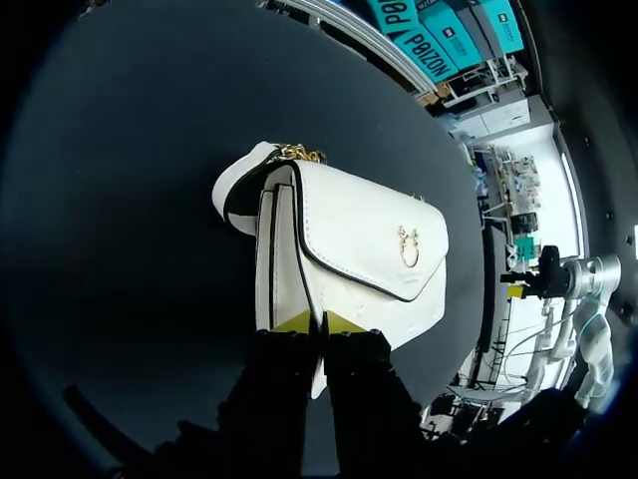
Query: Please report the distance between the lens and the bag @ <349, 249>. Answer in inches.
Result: 4.8 in.
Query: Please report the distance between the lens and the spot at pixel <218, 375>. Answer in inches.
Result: 4.6 in.
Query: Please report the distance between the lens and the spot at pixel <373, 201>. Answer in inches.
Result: 5.5 in.
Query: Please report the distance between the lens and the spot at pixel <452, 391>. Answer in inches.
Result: 49.8 in.
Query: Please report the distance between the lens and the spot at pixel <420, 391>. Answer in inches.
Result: 10.2 in.
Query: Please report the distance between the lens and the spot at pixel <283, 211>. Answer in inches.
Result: 4.7 in.
